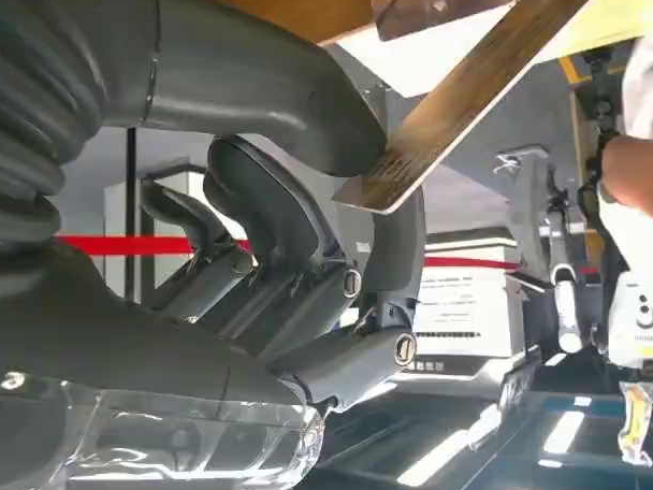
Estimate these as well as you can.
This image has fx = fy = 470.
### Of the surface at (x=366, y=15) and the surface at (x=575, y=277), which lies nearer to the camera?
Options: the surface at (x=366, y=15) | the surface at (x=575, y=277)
the surface at (x=366, y=15)

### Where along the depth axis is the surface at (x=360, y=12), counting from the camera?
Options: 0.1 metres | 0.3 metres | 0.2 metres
0.2 metres

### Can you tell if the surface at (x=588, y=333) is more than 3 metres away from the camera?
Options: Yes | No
No

